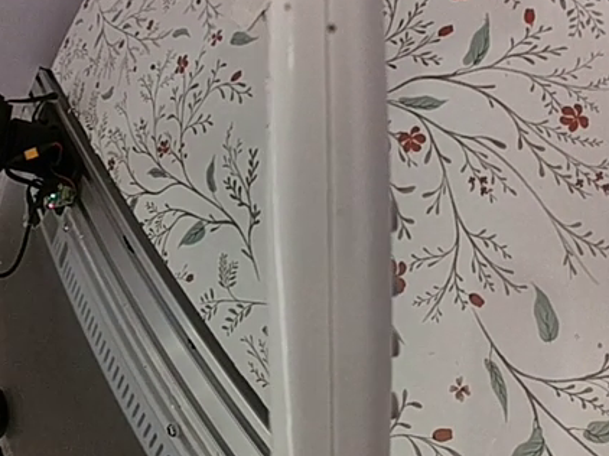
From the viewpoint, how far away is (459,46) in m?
0.248

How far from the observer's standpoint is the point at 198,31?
405 mm

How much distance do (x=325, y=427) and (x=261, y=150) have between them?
28.5 cm

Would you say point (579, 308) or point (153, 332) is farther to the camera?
point (153, 332)

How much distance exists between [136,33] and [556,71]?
0.427 meters

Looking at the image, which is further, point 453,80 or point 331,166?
point 453,80

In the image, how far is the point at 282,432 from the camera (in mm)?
60

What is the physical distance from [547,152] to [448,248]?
6.9cm

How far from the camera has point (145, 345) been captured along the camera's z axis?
0.389 meters

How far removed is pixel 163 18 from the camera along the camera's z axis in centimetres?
45.0

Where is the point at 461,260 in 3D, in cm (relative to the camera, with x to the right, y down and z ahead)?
(7.7, 1.6, 23.4)

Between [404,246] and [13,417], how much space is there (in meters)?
0.633

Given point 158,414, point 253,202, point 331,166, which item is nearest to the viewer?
point 331,166

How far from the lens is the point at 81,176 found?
1.669 feet

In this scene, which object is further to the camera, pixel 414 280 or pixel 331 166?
pixel 414 280

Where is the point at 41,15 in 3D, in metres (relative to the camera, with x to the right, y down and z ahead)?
(-0.403, -0.322, 0.631)

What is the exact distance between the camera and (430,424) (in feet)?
0.756

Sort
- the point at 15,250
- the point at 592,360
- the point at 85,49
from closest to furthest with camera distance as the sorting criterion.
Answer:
the point at 592,360 → the point at 85,49 → the point at 15,250

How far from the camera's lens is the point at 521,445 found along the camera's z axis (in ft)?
0.656

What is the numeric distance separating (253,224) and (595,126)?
0.217m

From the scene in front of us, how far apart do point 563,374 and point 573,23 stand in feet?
0.561

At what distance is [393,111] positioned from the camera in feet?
0.887

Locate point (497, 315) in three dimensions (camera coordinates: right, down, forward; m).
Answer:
(0.091, 0.041, 0.219)
